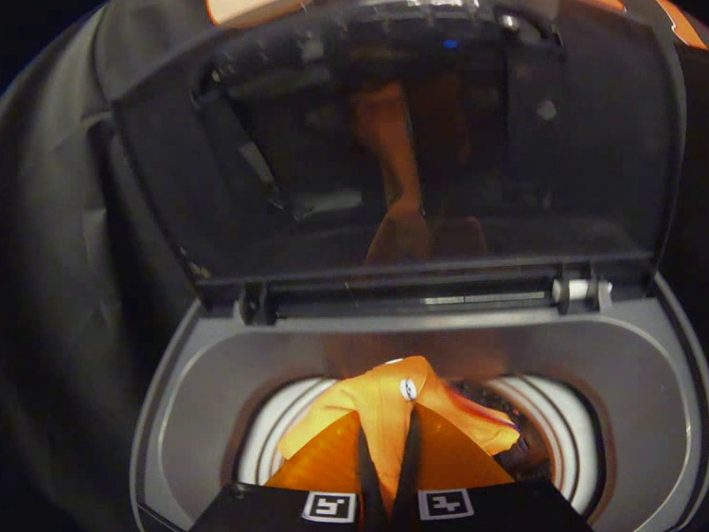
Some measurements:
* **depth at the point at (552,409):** 16 cm
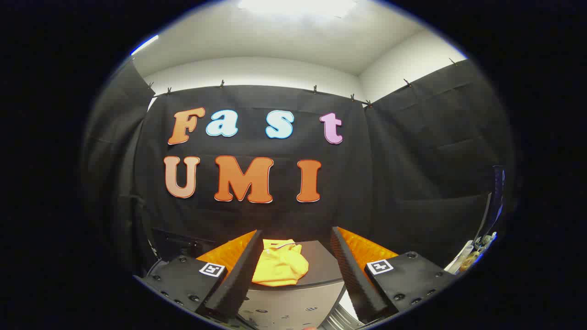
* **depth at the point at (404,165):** 89 cm
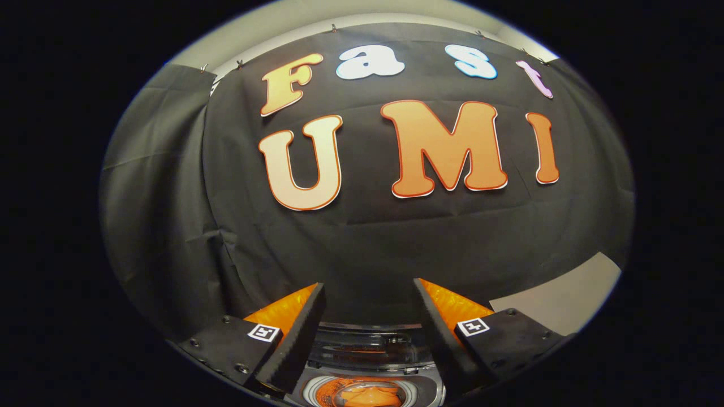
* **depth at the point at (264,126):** 55 cm
